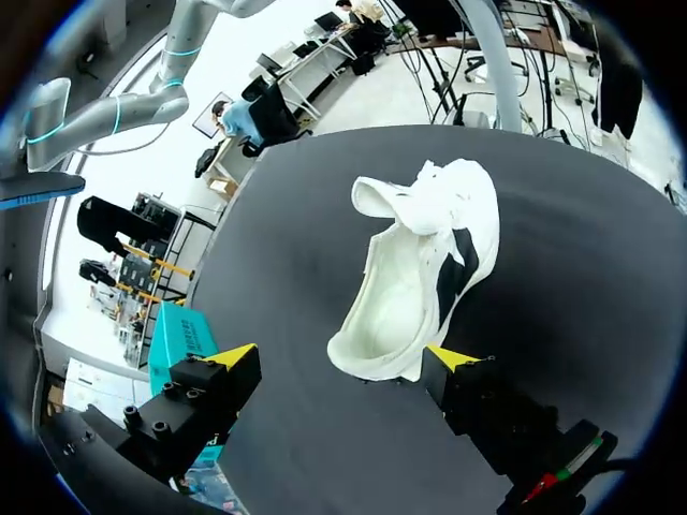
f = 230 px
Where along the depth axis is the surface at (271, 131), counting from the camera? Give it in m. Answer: 1.84 m
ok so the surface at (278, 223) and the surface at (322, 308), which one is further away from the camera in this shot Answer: The surface at (278, 223)
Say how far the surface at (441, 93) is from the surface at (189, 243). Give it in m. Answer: 3.26 m
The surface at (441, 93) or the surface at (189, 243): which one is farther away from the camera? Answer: The surface at (189, 243)
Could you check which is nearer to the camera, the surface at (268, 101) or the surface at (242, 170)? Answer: The surface at (268, 101)
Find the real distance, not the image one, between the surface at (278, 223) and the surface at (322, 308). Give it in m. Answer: 0.28 m
